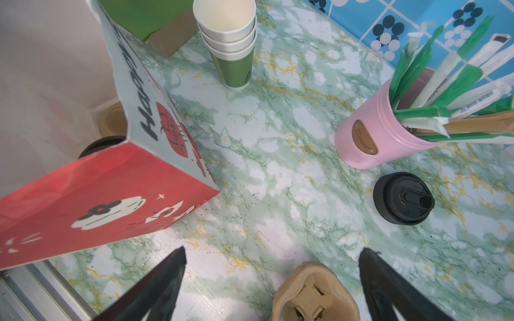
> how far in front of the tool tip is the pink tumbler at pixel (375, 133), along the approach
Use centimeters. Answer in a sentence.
The forward offset of the pink tumbler at pixel (375, 133) from the gripper's fingertips along the approach axis is 18.4 cm.
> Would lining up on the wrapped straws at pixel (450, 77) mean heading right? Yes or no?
yes
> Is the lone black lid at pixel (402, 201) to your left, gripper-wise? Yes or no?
no
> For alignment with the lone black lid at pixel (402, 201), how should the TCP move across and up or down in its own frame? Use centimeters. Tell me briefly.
Move 24.2 cm right and 12.4 cm down.
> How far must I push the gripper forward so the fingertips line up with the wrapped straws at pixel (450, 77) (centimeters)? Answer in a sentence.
Measured along the approach axis, the fingertips are short of the wrapped straws at pixel (450, 77) by 12.7 cm.
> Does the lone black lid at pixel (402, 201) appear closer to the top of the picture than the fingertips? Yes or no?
Yes.
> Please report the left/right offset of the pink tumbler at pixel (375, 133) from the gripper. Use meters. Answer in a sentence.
The lateral shift required before the jaws line up with the pink tumbler at pixel (375, 133) is 0.153 m right.
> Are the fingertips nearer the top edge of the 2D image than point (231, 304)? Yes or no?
Yes.
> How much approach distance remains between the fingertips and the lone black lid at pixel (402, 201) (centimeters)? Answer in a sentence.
Projected onto the approach axis, the distance from the fingertips to the lone black lid at pixel (402, 201) comes to 19.6 cm.
